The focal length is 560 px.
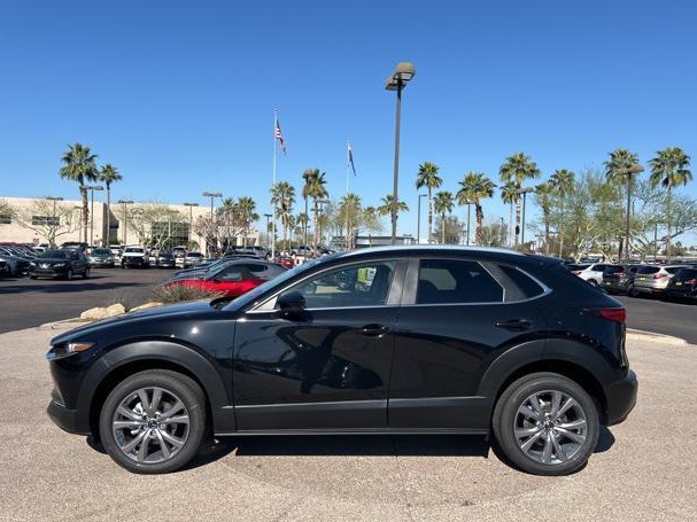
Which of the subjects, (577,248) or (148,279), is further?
(577,248)

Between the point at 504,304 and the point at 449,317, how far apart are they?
0.44 m

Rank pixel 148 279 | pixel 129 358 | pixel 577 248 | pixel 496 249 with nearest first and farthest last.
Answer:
pixel 129 358 → pixel 496 249 → pixel 148 279 → pixel 577 248

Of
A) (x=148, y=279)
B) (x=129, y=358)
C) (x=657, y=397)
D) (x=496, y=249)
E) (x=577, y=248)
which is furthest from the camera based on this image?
(x=577, y=248)

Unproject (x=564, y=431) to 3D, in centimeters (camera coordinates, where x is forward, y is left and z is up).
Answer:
(407, -158, -126)

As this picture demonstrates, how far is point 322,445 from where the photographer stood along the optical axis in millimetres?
4586

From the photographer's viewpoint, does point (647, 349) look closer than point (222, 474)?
No

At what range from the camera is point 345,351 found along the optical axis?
397 cm

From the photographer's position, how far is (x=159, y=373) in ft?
13.2

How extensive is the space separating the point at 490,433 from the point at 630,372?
1220 mm

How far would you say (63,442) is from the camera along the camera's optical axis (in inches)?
183

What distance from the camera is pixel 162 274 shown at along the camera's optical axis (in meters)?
35.0

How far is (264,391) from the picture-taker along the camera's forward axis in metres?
3.96

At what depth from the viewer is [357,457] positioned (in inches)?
172

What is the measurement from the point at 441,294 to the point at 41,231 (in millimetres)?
78620

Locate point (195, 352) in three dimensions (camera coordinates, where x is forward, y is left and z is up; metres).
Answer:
(3.97, 1.09, -0.65)

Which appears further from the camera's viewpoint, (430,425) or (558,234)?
(558,234)

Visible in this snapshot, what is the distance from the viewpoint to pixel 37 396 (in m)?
5.95

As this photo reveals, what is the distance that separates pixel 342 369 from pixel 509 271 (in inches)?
58.8

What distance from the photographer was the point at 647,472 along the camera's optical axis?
4.14 meters

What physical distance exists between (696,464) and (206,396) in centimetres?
379

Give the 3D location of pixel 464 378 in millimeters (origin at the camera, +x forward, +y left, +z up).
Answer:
(3997, -834, -843)

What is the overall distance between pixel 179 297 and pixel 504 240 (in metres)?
61.7
